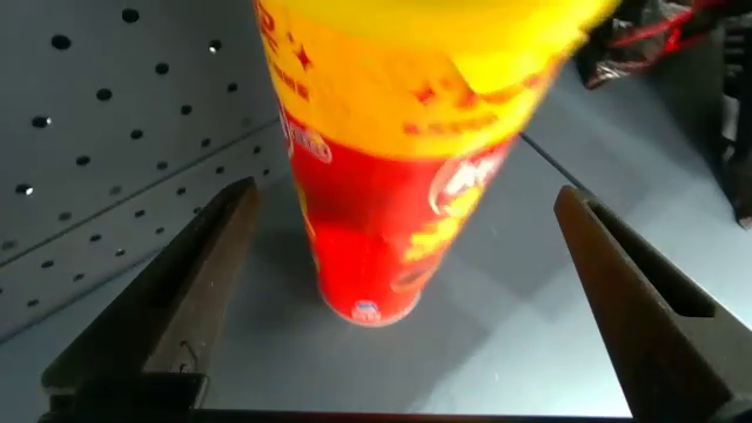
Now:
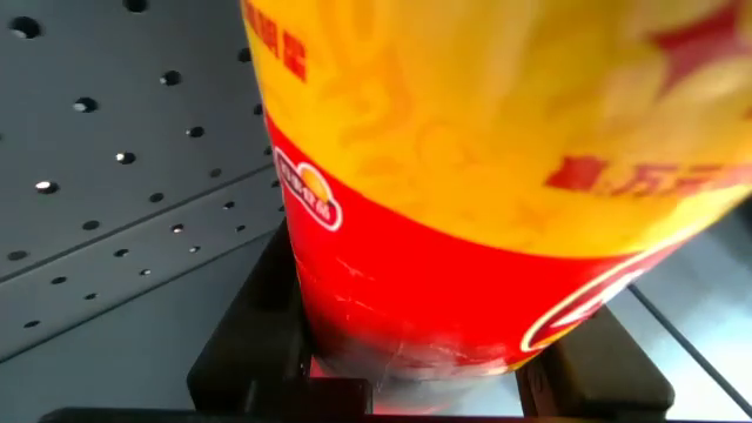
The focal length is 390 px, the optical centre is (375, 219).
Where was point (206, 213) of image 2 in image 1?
[202, 176]
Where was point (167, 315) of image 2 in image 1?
hidden
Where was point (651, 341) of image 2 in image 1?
hidden
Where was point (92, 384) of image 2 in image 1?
hidden
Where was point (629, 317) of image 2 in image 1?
hidden
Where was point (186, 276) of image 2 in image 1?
hidden
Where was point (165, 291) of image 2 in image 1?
hidden
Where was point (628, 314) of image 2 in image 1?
hidden
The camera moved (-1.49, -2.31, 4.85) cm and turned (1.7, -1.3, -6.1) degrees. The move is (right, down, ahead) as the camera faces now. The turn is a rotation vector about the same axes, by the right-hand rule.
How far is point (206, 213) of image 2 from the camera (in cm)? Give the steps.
Match in image 1: (202, 176)
Lens distortion: small
With the camera's turn undone = (202, 176) rotated by (-1.7, 1.3, 6.1) degrees = (218, 171)
Shift in y = 171 - 213 = -42 px
Pixels from centre = 171 - 219 = -48 px
Depth = (focal length * move down - pixels from centre * move ahead) / shift = (390 * (-2.31) - (-48) * 4.85) / (-42) = (-900.9 - (-232.8)) / (-42) = -668.1 / (-42) = 15.9 cm
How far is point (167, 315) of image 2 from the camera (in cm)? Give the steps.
Match in image 1: hidden, so can't triangulate
Depth: about 17.9 cm
